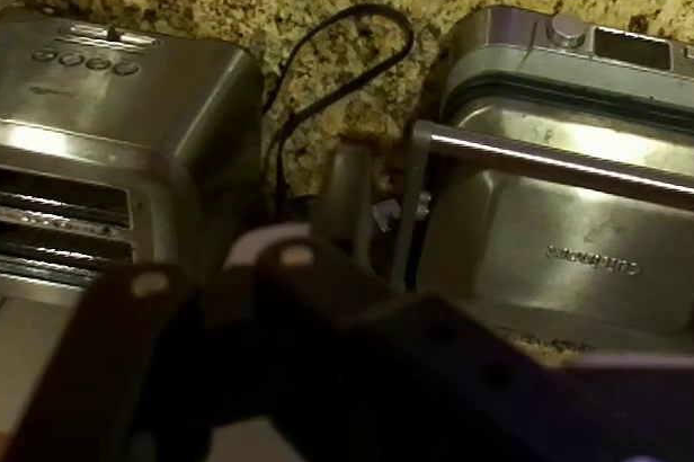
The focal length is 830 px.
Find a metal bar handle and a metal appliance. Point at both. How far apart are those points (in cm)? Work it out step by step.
Metal bar handle: at (536, 161), depth ≈ 58.7 cm
Metal appliance: at (65, 142), depth ≈ 62.5 cm
Difference in the image plane ≈ 35.2 cm
Depth difference = 62.5 - 58.7 = 3.8 cm
Straight-line distance = √(difference in the image plane² + depth difference²) = √(35.2² + 3.8²) = 35.4 cm
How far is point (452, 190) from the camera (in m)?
0.646
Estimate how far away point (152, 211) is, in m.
0.643
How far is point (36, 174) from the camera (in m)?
0.639
